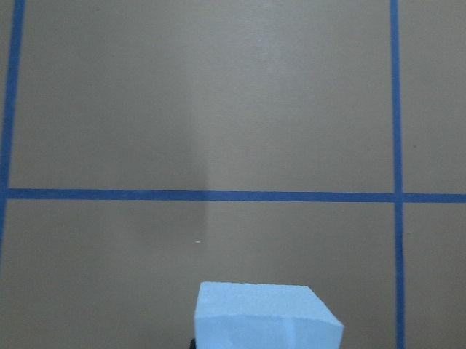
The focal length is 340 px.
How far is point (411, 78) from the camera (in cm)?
38.0
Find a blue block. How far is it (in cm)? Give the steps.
Pixel: (238, 315)
Opposite edges: (194, 315), (333, 315)
Size in the image = 333 - 194 = 139 px
True size ≈ 5.9 cm
Depth = focal length × true size / size in the image = 340 × 5.9 / 139 = 14.4 cm
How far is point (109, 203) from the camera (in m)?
0.318
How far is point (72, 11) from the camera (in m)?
0.331
